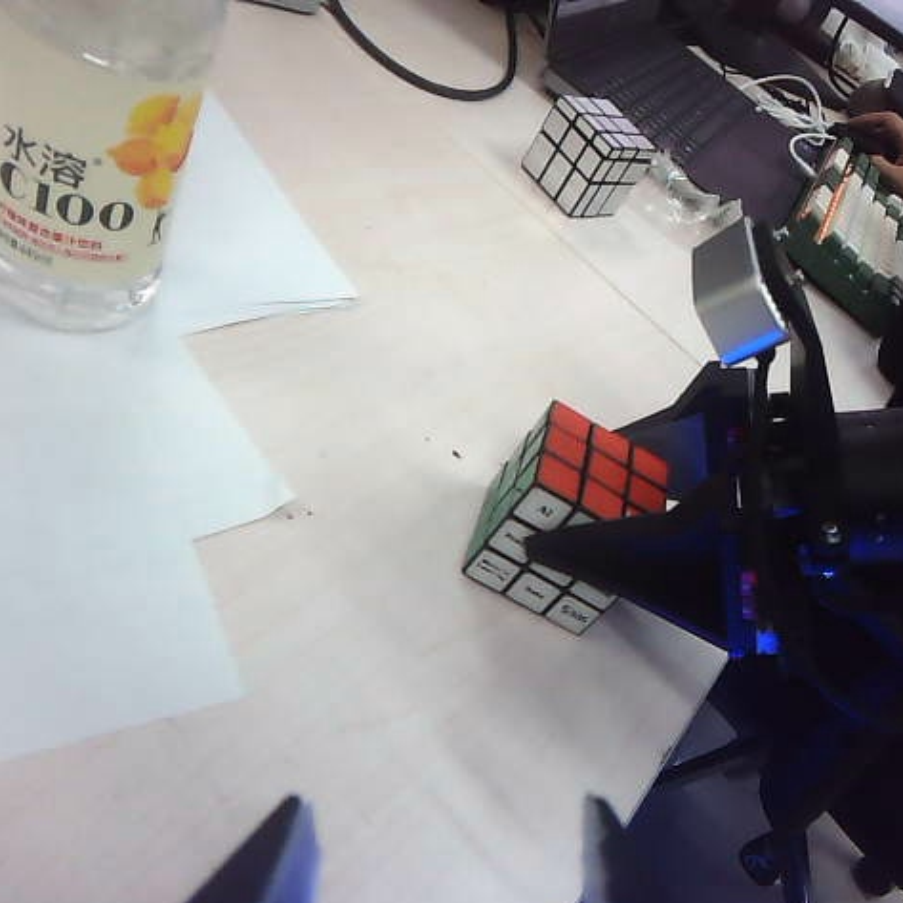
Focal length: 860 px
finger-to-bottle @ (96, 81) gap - 25.4 centimetres
